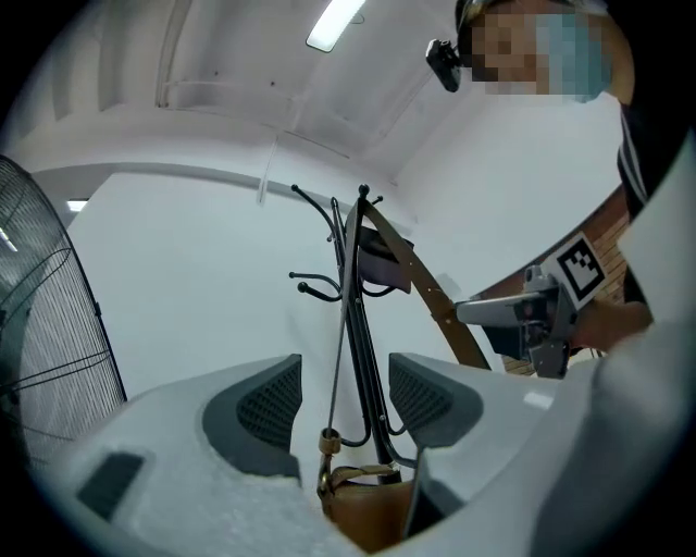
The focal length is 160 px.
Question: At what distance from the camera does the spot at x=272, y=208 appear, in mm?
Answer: 819 mm

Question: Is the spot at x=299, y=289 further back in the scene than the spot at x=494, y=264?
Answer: no

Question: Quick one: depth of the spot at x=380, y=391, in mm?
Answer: 287 mm

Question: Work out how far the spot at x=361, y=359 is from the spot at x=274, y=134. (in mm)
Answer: 1965 mm

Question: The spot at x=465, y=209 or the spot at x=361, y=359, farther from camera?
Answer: the spot at x=465, y=209

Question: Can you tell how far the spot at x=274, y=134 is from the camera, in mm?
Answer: 1229 mm

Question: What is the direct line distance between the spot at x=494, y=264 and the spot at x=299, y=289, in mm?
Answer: 1414 mm

